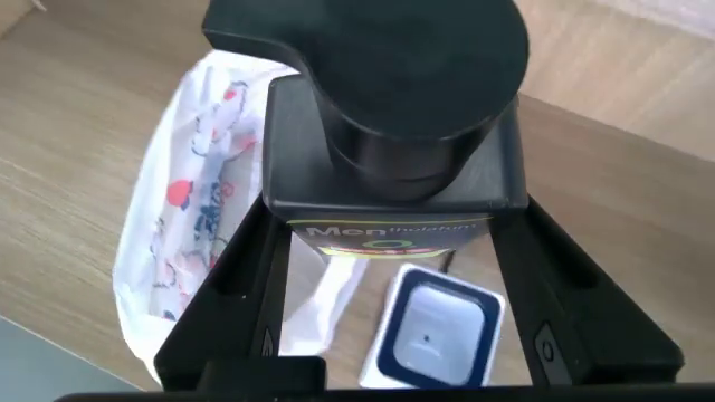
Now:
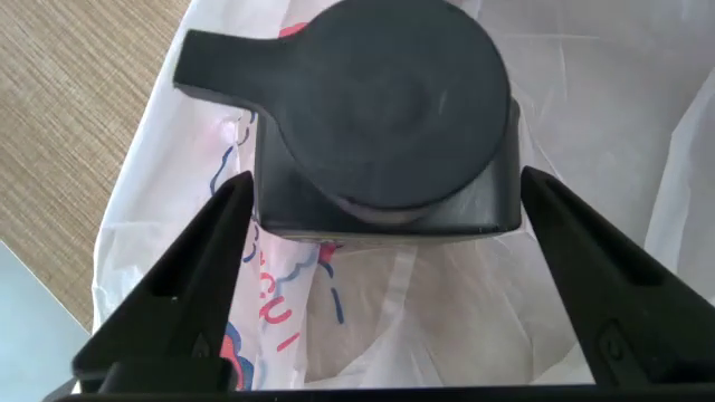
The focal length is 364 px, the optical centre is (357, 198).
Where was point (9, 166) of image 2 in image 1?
[17, 285]
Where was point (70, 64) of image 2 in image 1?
[50, 222]
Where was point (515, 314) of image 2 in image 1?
[297, 277]
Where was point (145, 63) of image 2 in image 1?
[95, 212]
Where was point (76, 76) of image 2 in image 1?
[54, 228]
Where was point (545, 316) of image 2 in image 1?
[309, 274]
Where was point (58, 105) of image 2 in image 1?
[45, 245]
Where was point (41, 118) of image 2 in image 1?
[35, 254]
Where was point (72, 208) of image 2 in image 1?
[61, 296]
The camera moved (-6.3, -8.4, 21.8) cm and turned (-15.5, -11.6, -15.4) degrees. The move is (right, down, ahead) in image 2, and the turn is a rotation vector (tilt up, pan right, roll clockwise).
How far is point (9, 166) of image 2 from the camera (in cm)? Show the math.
Match in image 1: (17, 285)
Lens distortion: small
Without the rotation = (17, 285) rotated by (15.5, 11.6, 15.4) degrees = (136, 110)
Disparity in x = 136 - 9 = 127 px
Pixels from centre = 136 - 357 = -221 px
Depth = (focal length × move right - pixels from centre × move ahead) / disparity = (364 × (-6.3) - (-221) × 21.8) / 127 = (-2293.2 - (-4817.8)) / 127 = 2524.6 / 127 = 19.9 cm
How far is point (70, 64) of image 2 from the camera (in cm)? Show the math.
Match in image 1: (50, 222)
Lens distortion: small
Without the rotation = (50, 222) rotated by (15.5, 11.6, 15.4) degrees = (165, 60)
Disparity in x = 165 - 70 = 95 px
Pixels from centre = 165 - 357 = -192 px
Depth = (focal length × move right - pixels from centre × move ahead) / disparity = (364 × (-6.3) - (-192) × 21.8) / 95 = (-2293.2 - (-4185.6)) / 95 = 1892.4 / 95 = 19.9 cm
